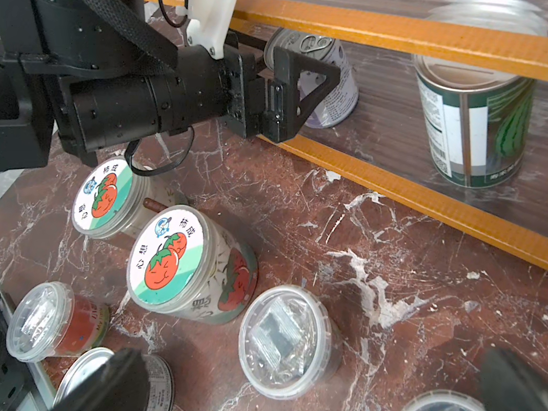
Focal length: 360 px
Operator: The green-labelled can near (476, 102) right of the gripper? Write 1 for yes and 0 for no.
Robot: 1
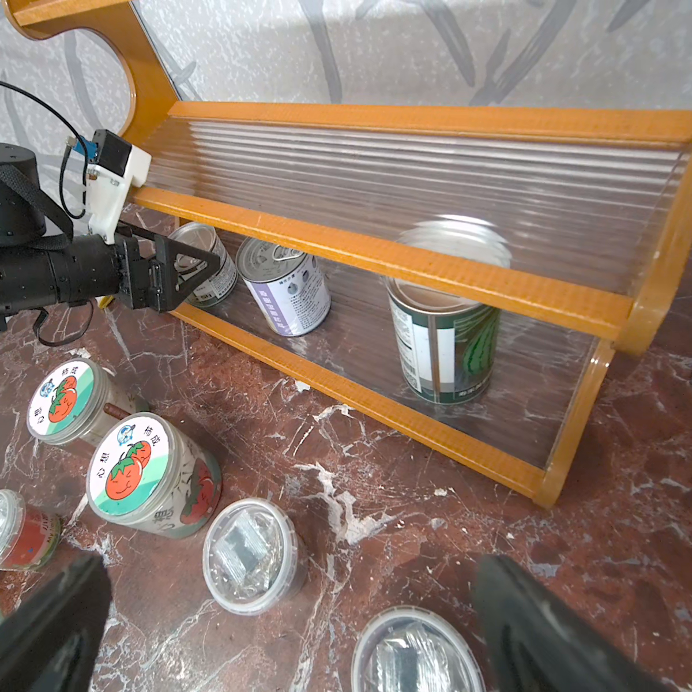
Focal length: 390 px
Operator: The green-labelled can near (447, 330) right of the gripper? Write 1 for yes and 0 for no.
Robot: 1
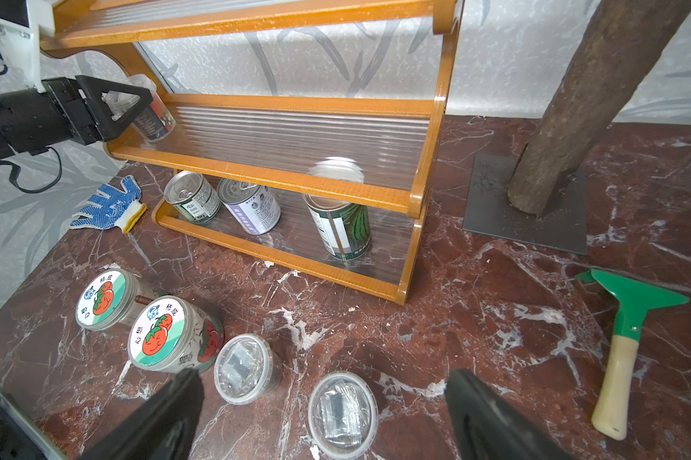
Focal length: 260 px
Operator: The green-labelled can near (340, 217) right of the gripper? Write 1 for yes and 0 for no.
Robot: 1
